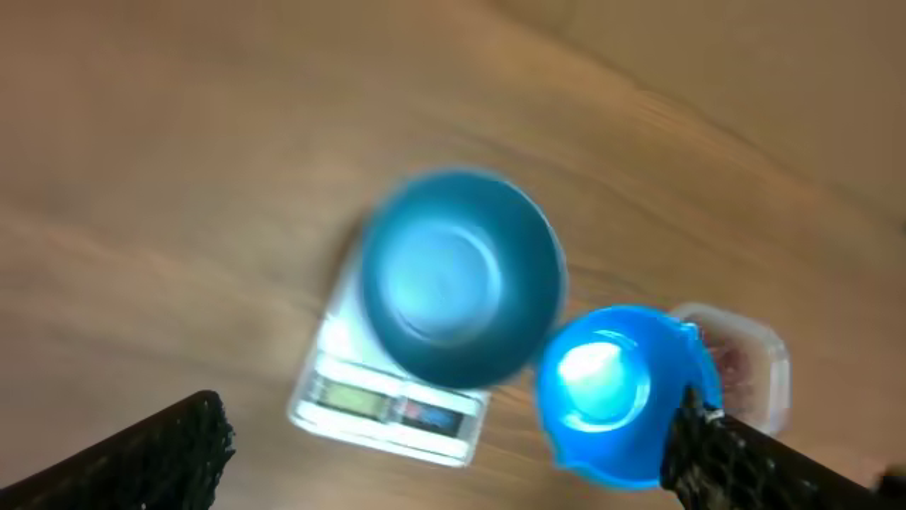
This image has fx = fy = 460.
The blue bowl at [463, 271], left or right of the fingertips, and how much? (Unit: cm)
=> The sideways correction needed to align the end effector with the blue bowl at [463, 271] is 0.8 centimeters to the right.
from the fingertips, is the white scale at [360, 403] under 50 centimeters away
(Y/N)
=> Y
the depth at the blue bowl at [463, 271]? (Unit: cm)
=> From the viewpoint of this photo, the blue bowl at [463, 271] is 41.2 centimeters away.
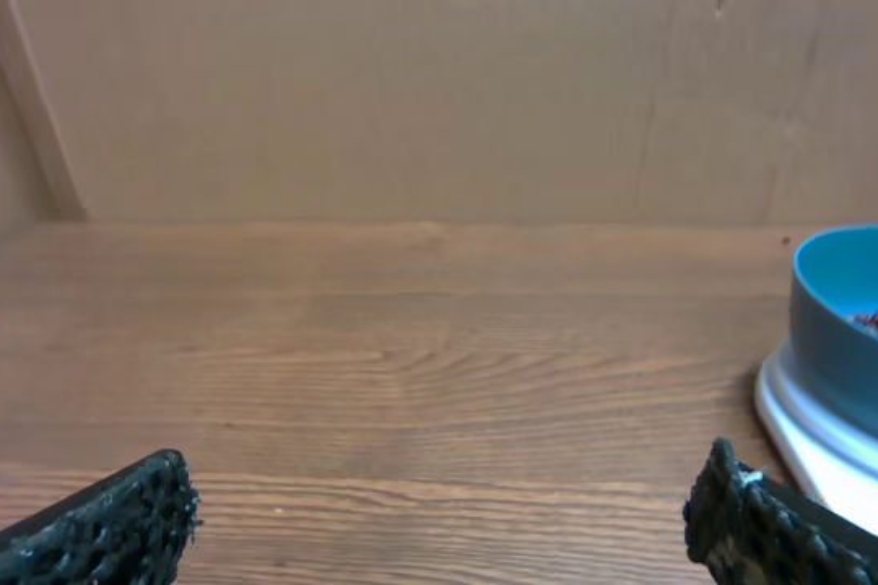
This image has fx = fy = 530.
The blue bowl at [870, 268], left or right of the fingertips, and how much? (Unit: cm)
=> The sideways correction needed to align the end effector with the blue bowl at [870, 268] is 27.2 centimeters to the right.
the depth at the blue bowl at [870, 268]? (Unit: cm)
=> From the viewpoint of this photo, the blue bowl at [870, 268] is 34.0 centimeters away.
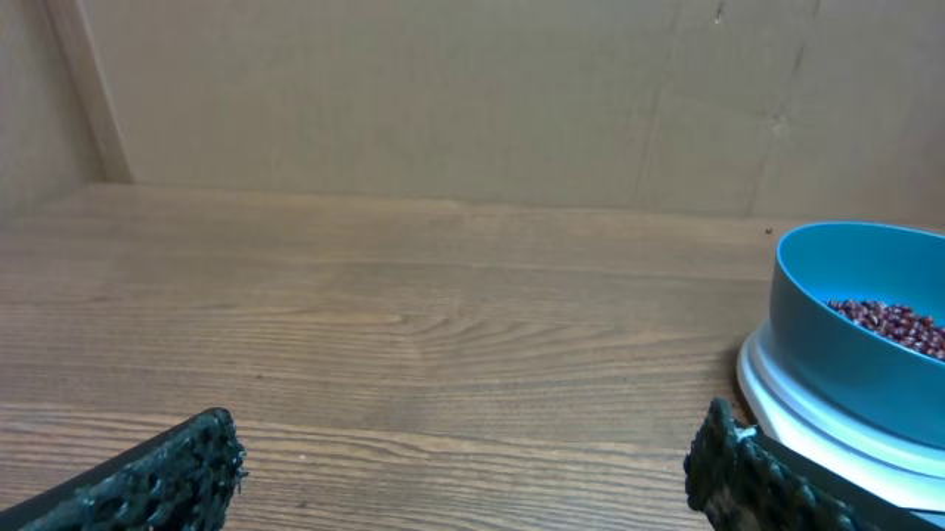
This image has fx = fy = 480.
The blue bowl at [845, 258], left or right of the fingertips, and how much? (Unit: cm)
=> The sideways correction needed to align the end effector with the blue bowl at [845, 258] is 26.9 centimeters to the right.
the depth at the blue bowl at [845, 258]? (Unit: cm)
=> From the viewpoint of this photo, the blue bowl at [845, 258] is 34.5 centimeters away.
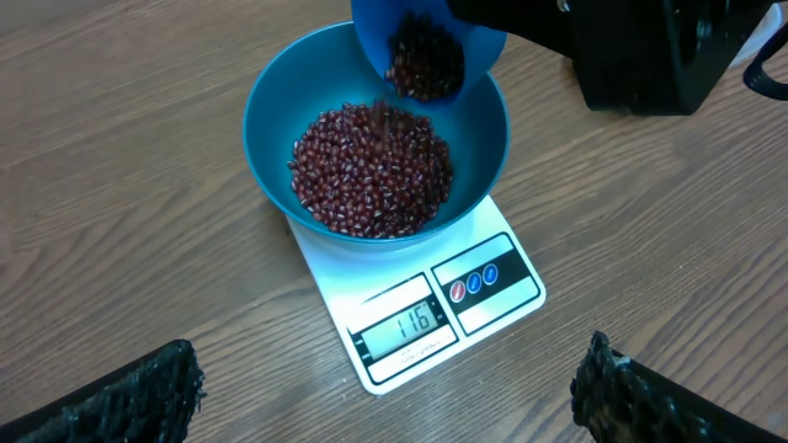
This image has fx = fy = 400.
The small blue scoop at [480, 42], left or right of the fingertips, and how much? (Unit: cm)
=> The sideways correction needed to align the end effector with the small blue scoop at [480, 42] is 4.3 centimeters to the right.
the depth at the small blue scoop at [480, 42]? (Unit: cm)
=> From the viewpoint of this photo, the small blue scoop at [480, 42] is 19.7 centimeters away.
